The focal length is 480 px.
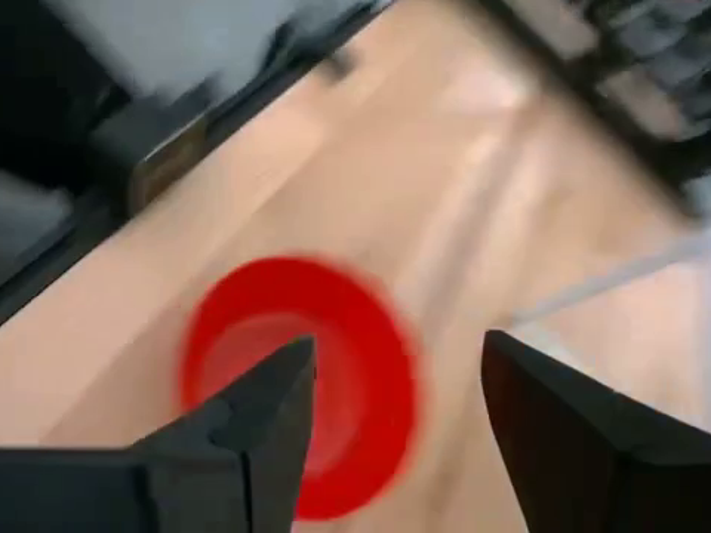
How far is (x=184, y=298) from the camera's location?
249 millimetres

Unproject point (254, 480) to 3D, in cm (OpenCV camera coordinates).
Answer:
(-1.3, 2.8, 6.2)

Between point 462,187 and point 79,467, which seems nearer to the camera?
point 79,467

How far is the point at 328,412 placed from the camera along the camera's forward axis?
25.4 cm

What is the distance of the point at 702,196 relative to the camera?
59.3cm

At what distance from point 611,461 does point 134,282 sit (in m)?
0.23

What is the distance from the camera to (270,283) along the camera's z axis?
0.836ft

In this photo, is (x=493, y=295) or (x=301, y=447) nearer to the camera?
(x=301, y=447)

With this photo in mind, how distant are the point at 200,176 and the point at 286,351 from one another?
222mm

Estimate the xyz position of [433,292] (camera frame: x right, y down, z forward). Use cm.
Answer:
(5.4, 1.8, 33.8)

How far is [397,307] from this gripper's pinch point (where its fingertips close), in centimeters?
20.8

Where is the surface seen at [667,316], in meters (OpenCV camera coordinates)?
(0.314, 0.050, 0.483)

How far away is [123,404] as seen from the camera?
214 mm

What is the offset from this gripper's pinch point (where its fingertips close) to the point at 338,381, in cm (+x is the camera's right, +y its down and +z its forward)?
(-1.9, 4.5, 15.7)

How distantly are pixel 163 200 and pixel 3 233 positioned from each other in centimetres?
7.7

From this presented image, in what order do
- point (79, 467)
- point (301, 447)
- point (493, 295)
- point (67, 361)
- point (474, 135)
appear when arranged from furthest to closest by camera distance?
point (474, 135), point (493, 295), point (67, 361), point (301, 447), point (79, 467)

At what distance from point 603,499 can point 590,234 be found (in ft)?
1.52

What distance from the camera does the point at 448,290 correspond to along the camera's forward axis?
346 millimetres

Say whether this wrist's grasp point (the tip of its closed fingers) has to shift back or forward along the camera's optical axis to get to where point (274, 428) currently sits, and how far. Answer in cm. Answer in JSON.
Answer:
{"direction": "back", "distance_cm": 4.0}

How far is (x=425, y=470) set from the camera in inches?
10.78

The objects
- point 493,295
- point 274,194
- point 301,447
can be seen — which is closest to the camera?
point 301,447

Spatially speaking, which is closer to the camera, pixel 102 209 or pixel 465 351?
pixel 102 209

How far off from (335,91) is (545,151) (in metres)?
0.25

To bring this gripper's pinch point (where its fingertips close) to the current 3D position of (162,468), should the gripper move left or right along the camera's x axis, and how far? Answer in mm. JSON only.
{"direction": "left", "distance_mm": 25}

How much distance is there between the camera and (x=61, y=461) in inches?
1.36

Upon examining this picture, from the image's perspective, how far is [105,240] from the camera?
0.793 ft

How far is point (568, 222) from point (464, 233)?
147 mm
